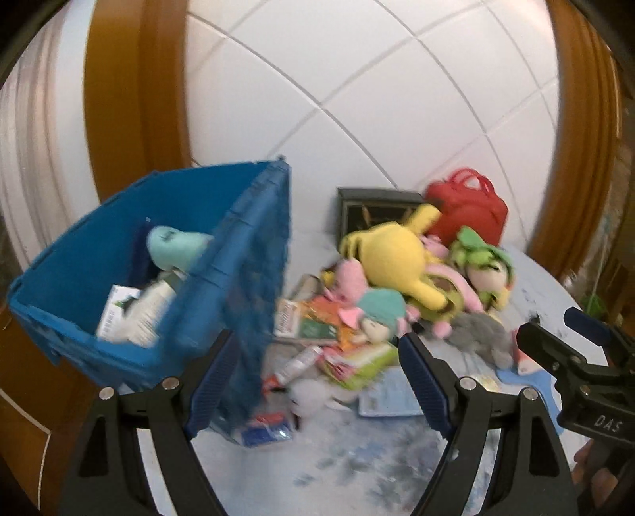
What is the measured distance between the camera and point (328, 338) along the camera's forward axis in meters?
0.421

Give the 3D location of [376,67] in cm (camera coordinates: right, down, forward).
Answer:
(18.1, -61.2, 53.7)

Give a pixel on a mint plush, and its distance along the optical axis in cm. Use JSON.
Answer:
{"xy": [175, 246], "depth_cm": 45.2}

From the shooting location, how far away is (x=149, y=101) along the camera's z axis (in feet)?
1.526

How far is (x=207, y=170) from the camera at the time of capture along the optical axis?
572 mm

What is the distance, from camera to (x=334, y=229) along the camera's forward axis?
869 mm

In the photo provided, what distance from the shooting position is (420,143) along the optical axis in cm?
67.9

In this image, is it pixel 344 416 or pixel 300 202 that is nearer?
pixel 344 416

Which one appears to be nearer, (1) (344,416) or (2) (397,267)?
(1) (344,416)

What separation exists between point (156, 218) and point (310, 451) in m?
0.653

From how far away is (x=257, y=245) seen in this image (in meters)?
0.293

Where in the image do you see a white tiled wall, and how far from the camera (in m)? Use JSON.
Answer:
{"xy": [357, 99], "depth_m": 0.610}

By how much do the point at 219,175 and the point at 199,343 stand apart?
555 millimetres

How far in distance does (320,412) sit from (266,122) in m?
0.776

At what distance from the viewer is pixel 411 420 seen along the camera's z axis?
0.338 metres

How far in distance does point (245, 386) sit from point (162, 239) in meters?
0.376

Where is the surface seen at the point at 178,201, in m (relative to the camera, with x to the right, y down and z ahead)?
(-0.406, -0.199, 0.617)

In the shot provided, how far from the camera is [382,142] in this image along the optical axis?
68.6 centimetres

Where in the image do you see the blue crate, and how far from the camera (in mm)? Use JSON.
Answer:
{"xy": [131, 246], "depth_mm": 464}

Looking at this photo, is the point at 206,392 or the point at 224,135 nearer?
the point at 206,392
